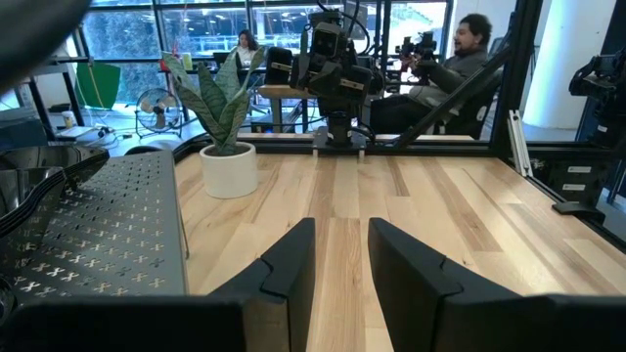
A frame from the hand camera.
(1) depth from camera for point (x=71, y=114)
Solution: 13.8 feet
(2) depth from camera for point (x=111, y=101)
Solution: 14.9 feet
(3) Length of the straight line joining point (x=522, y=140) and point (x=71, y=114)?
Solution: 17.0 feet
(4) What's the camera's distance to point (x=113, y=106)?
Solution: 15.0 feet
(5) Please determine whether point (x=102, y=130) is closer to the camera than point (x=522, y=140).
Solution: no
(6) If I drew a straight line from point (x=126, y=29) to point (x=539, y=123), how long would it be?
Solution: 18.6 feet
